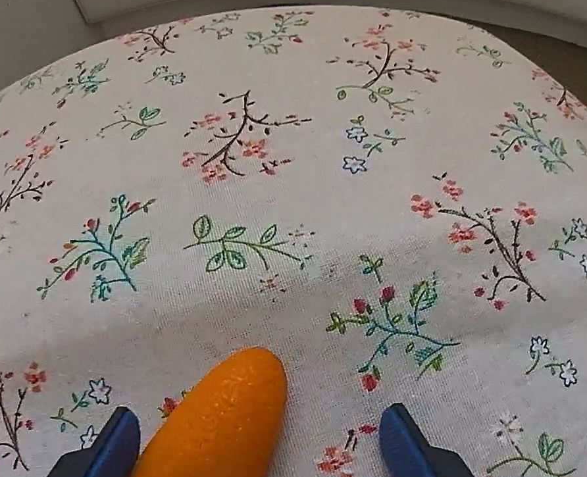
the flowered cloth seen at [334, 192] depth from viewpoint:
15.1 cm
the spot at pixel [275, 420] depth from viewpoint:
10.5 cm
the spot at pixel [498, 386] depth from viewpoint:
11.4 cm
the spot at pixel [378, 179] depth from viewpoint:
15.4 cm
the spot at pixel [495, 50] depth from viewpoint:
21.3 cm
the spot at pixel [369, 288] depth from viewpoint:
12.9 cm
